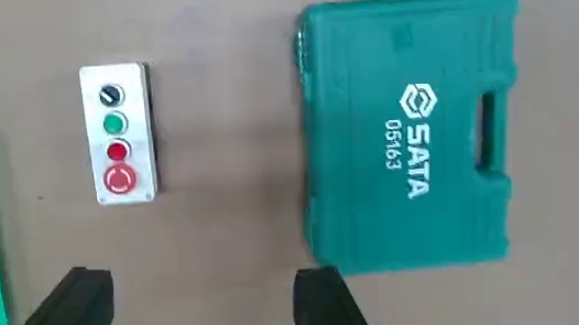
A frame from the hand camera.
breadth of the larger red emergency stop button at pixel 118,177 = 3.7 cm
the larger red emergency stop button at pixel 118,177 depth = 50.6 cm
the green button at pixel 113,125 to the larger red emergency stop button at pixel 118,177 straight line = 6.3 cm
